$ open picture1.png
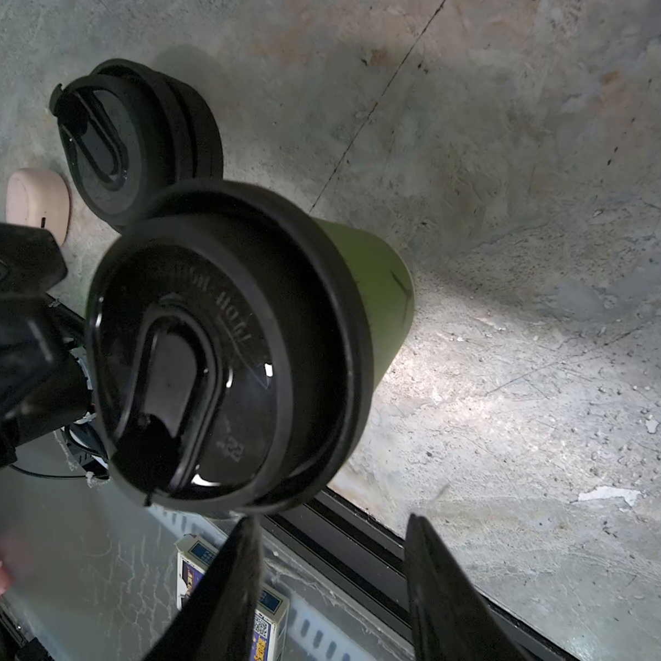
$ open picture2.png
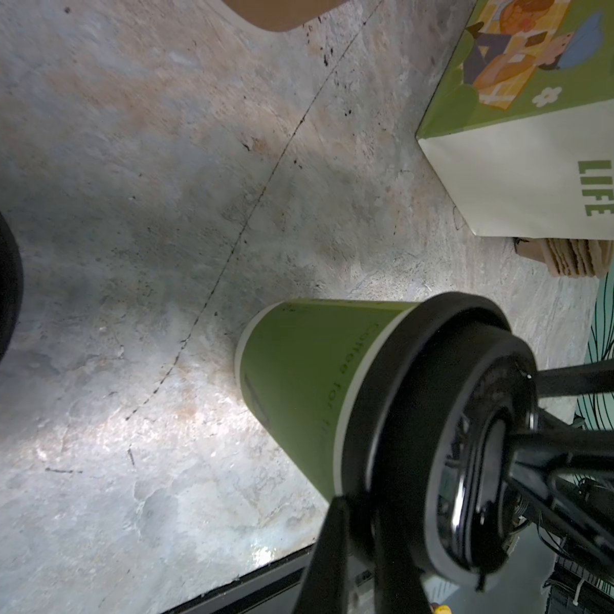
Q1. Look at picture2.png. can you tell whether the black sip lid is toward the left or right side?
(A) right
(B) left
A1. (A) right

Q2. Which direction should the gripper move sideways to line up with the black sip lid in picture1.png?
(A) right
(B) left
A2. (B) left

